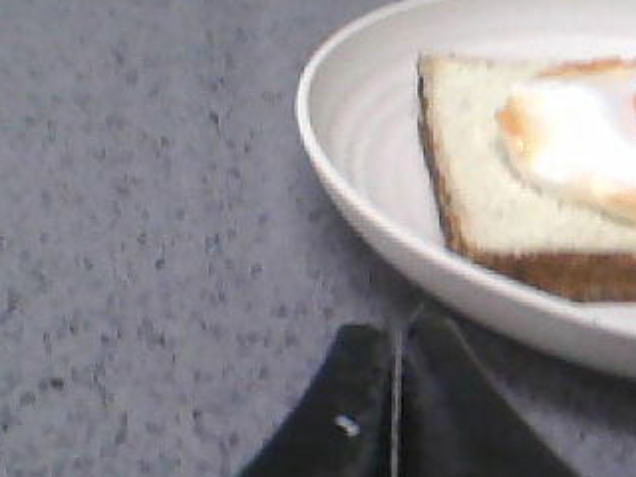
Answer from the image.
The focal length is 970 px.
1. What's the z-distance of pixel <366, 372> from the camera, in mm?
108
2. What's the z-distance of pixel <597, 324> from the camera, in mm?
186
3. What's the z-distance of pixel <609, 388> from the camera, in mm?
217
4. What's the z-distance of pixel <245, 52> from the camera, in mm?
356
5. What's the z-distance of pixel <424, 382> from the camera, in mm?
103
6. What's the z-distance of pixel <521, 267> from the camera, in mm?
227
